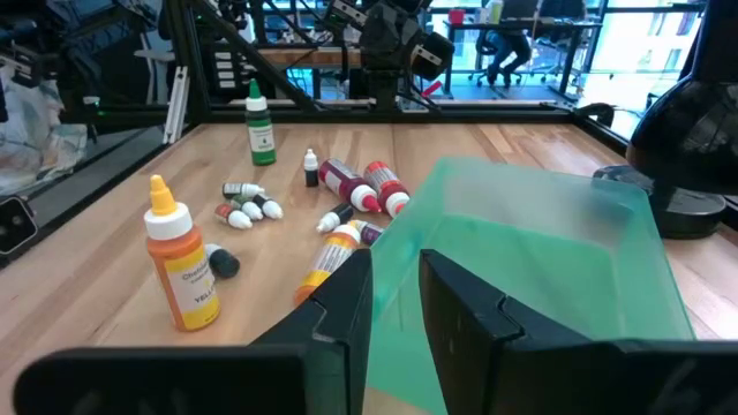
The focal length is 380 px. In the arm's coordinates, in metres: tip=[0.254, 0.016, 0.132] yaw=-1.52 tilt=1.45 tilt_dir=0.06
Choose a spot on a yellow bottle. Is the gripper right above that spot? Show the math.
Yellow bottle: pixel (175, 238)
Where the gripper would land: below the picture
Gap right in the picture ≈ -0.137 m
Gap up in the picture ≈ 0.116 m
Picture right, in the arm's axes = (cos(yaw), sin(yaw)) = (cos(-1.52), sin(-1.52)) = (0.051, -0.999)
Picture up, in the arm's axes = (-sin(yaw), cos(yaw)) = (0.999, 0.051)
Move = gap right * picture right + gap up * picture up = -0.137 * (0.051, -0.999) + 0.116 * (0.999, 0.051) = (0.109, 0.143) m
New position = tip + move = (0.254, 0.016) + (0.109, 0.143) = (0.363, 0.159) m
Distance to move = sqrt(0.109^2 + 0.143^2) = 0.180 m
Lined up (within 0.02 m)? 0.180 >= 0.02, so no
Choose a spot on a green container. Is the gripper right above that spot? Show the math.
Green container: pixel (551, 232)
Where the gripper would land: below the picture
Gap right in the picture ≈ 0.171 m
Gap up in the picture ≈ 0.240 m
Picture right, in the arm's axes = (cos(yaw), sin(yaw)) = (cos(-1.52), sin(-1.52)) = (0.051, -0.999)
Picture up, in the arm's axes = (-sin(yaw), cos(yaw)) = (0.999, 0.051)
Move = gap right * picture right + gap up * picture up = 0.171 * (0.051, -0.999) + 0.240 * (0.999, 0.051) = (0.248, -0.159) m
New position = tip + move = (0.254, 0.016) + (0.248, -0.159) = (0.502, -0.143) m
Distance to move = sqrt(0.248^2 + (-0.159)^2) = 0.295 m
Lined up (within 0.02 m)? 0.295 >= 0.02, so no
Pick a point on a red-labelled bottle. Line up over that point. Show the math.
Red-labelled bottle: pixel (341, 179)
Where the gripper would land: below the picture
Gap right in the picture ≈ -0.046 m
Gap up in the picture ≈ 0.316 m
Picture right, in the arm's axes = (cos(yaw), sin(yaw)) = (cos(-1.52), sin(-1.52)) = (0.051, -0.999)
Picture up, in the arm's axes = (-sin(yaw), cos(yaw)) = (0.999, 0.051)
Move = gap right * picture right + gap up * picture up = -0.046 * (0.051, -0.999) + 0.316 * (0.999, 0.051) = (0.313, 0.062) m
New position = tip + move = (0.254, 0.016) + (0.313, 0.062) = (0.567, 0.078) m
Distance to move = sqrt(0.313^2 + 0.062^2) = 0.319 m
Lined up before the move (within 0.02 m)? 0.319 >= 0.02, so no
